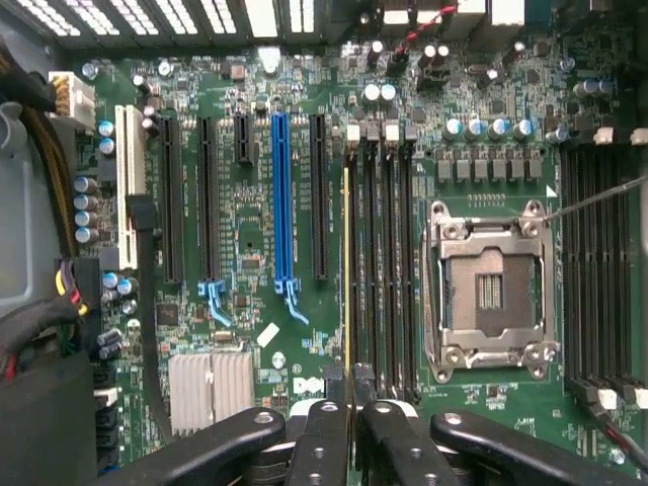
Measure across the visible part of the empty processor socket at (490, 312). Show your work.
Actual size ≈ 8.3 cm
Endpoints: (487, 219), (493, 367)
Apparent size = √((493 - 487)² + (367 - 219)²) = 148 px
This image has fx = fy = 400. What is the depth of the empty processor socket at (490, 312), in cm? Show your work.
Distance = focal length · actual size / apparent size = 400 · 8.3 / 148 = 22.4 cm
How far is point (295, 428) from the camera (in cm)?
10.4
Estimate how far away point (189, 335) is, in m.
0.22
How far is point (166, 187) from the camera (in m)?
0.21
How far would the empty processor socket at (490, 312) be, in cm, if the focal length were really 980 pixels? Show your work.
Distance = focal length · actual size / apparent size = 980 · 8.3 / 148 = 55.0 cm
